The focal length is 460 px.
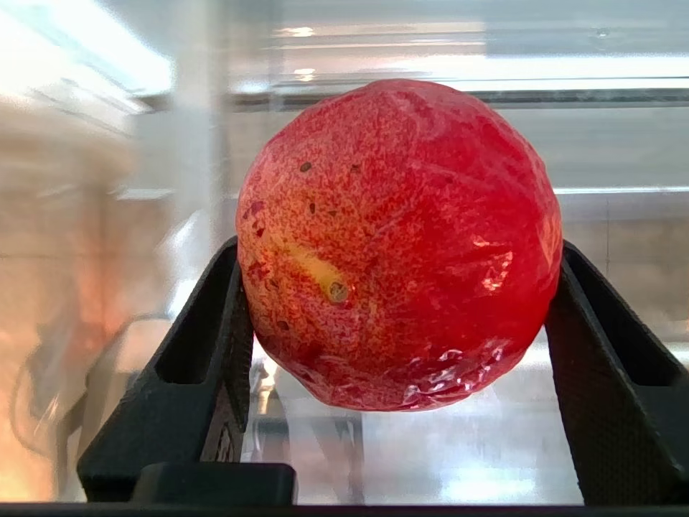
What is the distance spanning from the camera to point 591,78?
0.954 feet

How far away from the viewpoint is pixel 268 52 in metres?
0.287

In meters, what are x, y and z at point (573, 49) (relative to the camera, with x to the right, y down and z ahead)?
(0.141, -0.128, 0.277)

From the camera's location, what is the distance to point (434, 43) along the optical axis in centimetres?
28.1

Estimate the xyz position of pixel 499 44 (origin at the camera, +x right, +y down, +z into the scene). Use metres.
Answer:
(0.094, -0.130, 0.277)

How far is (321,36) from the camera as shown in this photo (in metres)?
0.279

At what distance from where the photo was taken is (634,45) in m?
0.273

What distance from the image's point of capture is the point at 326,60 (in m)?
0.284

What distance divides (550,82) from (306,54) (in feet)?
0.517

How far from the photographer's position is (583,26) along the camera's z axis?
0.268 m

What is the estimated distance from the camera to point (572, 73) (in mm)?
288

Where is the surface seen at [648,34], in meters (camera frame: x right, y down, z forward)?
(0.182, -0.134, 0.268)

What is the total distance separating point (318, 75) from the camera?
0.950ft
